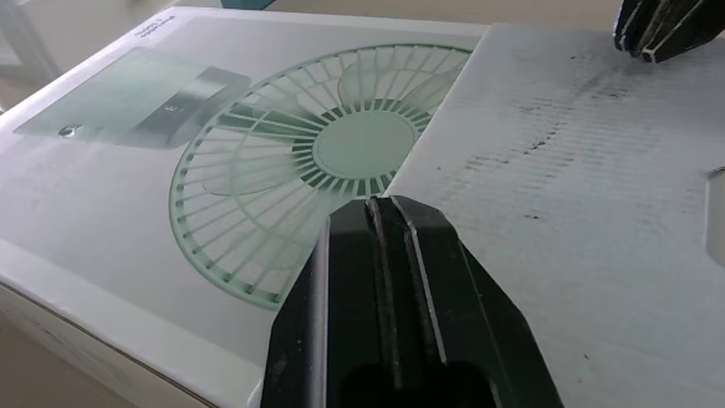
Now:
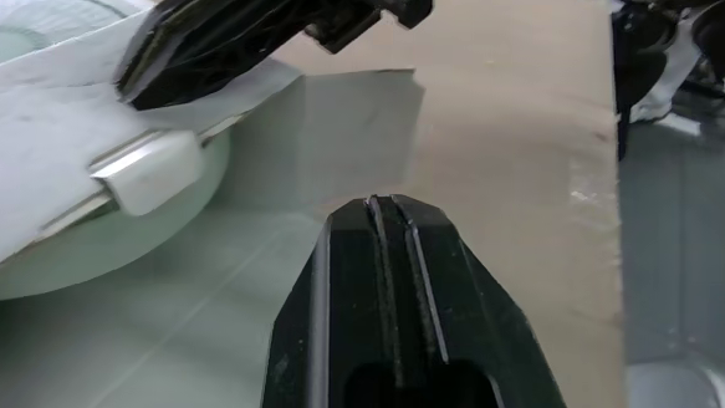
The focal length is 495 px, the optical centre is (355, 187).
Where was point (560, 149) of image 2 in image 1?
out of view
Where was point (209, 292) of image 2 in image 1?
hidden
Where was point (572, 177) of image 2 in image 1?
out of view
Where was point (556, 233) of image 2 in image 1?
out of view
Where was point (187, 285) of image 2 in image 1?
hidden
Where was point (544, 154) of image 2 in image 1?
out of view
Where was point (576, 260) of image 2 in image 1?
out of view
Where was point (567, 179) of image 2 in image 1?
out of view
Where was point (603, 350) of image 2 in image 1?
out of view
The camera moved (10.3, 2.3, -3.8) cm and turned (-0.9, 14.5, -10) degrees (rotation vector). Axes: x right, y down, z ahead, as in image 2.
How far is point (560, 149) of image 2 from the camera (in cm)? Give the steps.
Same point in image 1: out of view, so can't triangulate
Estimated depth ≈ 34.6 cm
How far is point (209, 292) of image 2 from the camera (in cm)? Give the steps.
Same point in image 1: hidden, so can't triangulate
Estimated depth ≈ 21.9 cm
